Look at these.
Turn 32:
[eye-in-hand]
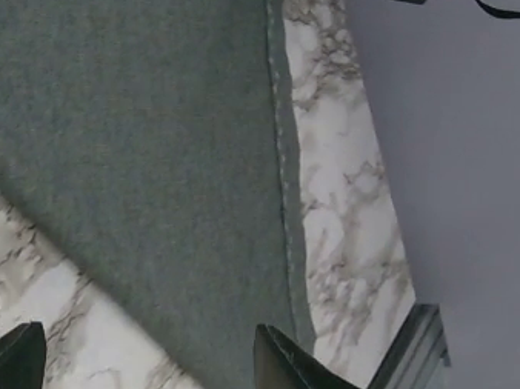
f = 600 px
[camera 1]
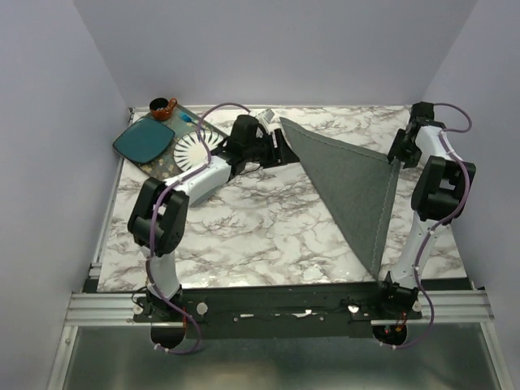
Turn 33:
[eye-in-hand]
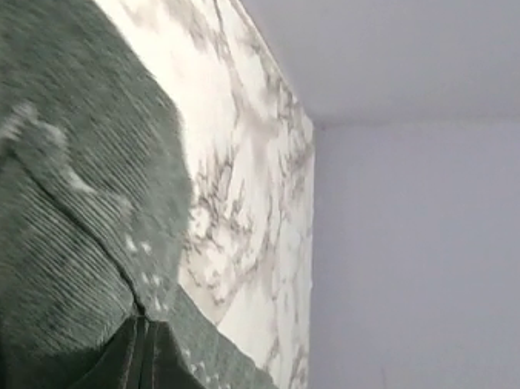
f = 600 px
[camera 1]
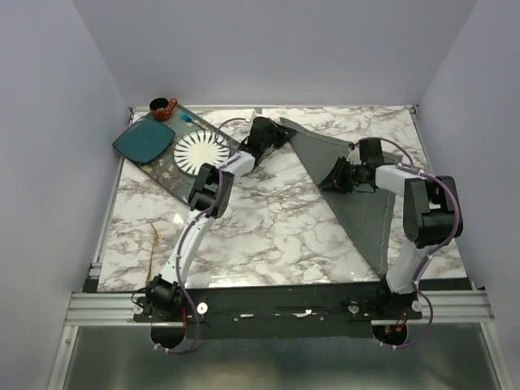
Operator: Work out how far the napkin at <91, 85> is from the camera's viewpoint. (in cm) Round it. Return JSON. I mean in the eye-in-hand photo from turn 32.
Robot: {"answer_cm": 33}
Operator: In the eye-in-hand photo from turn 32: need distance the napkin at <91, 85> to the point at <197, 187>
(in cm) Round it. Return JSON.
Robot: {"answer_cm": 10}
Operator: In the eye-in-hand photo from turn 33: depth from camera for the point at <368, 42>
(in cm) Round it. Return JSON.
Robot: {"answer_cm": 41}
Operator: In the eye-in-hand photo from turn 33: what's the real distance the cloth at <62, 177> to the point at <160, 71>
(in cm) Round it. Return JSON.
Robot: {"answer_cm": 10}
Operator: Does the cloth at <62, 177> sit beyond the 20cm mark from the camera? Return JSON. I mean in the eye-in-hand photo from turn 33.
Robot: {"answer": false}
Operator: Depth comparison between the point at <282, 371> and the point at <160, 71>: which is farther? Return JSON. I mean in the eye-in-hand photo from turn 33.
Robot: {"answer": "point at <282, 371>"}
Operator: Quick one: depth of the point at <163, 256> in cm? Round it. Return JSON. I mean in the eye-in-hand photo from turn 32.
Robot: {"answer_cm": 37}
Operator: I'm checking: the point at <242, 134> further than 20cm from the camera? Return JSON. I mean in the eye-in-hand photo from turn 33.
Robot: {"answer": true}
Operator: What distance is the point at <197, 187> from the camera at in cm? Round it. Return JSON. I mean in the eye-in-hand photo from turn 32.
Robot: {"answer_cm": 41}
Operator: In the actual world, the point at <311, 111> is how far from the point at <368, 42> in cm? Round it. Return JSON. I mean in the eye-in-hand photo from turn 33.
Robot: {"answer_cm": 17}
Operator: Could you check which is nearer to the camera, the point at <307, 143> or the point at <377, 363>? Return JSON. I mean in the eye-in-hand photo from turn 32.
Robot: {"answer": "point at <307, 143>"}
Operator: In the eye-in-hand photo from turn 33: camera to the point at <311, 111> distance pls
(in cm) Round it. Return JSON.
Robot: {"answer_cm": 58}
